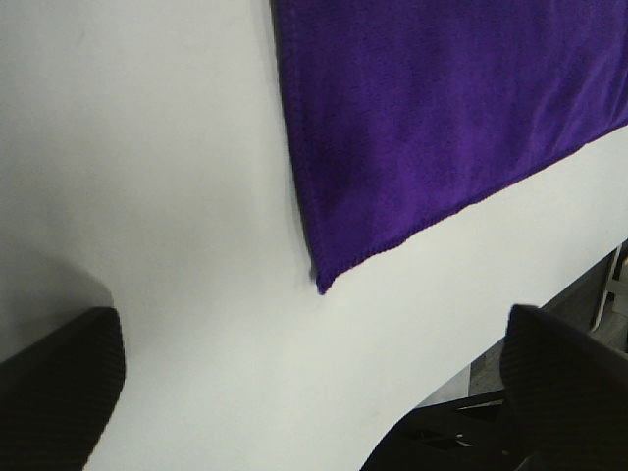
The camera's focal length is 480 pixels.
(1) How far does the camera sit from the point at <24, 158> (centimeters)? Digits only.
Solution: 10.2
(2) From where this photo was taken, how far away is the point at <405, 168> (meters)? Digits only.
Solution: 0.181
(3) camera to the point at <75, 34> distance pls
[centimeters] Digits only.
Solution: 10.2
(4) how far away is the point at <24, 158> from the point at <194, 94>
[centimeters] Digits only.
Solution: 4.1
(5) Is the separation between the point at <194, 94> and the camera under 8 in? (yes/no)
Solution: yes
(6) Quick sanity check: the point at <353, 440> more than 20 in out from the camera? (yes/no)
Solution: no
